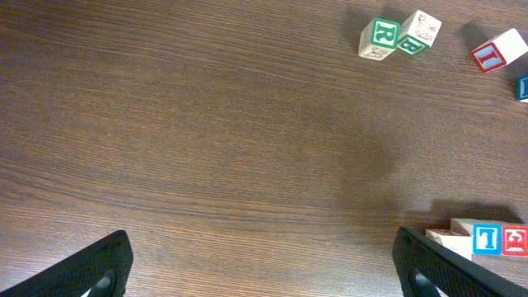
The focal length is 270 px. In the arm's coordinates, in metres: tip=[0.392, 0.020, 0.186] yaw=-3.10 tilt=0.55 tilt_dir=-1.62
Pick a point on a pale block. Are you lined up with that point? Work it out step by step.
Pale block: pixel (455, 242)
Where the gripper would land: (252, 197)
Offset right in the picture ≈ 0.207 m
Offset up in the picture ≈ -0.044 m
Picture right, in the arm's axes = (cos(yaw), sin(yaw)) = (cos(-3.10), sin(-3.10)) = (-0.999, -0.042)
Picture up, in the arm's axes = (-sin(yaw), cos(yaw)) = (0.042, -0.999)
Move = offset right * picture right + offset up * picture up = 0.207 * (-0.999, -0.042) + (-0.044) * (0.042, -0.999) = (-0.209, 0.035) m
New position = tip + move = (0.392, 0.020) + (-0.209, 0.035) = (0.183, 0.055) m
Distance to move = sqrt((-0.209)^2 + 0.035^2) = 0.212 m
Lined up (within 0.02 m)? 0.212 >= 0.02, so no
